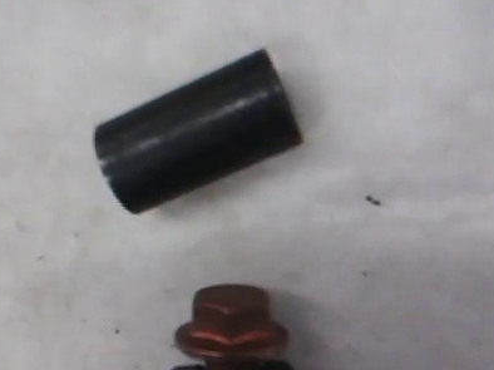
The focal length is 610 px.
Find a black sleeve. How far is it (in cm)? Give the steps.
Location: (197, 129)
Edges: (105, 177), (286, 93)
Span in pixels = √((286 - 105)² + (177 - 93)²) = 200 px
Real span ≈ 3.4 cm
Distance = focal length · real span / span in pixels = 610 · 3.4 / 200 = 10.4 cm
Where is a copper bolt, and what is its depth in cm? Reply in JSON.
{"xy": [231, 325], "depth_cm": 10.9}
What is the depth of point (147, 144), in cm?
10.7
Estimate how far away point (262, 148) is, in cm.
10.5
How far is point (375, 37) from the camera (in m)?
0.113
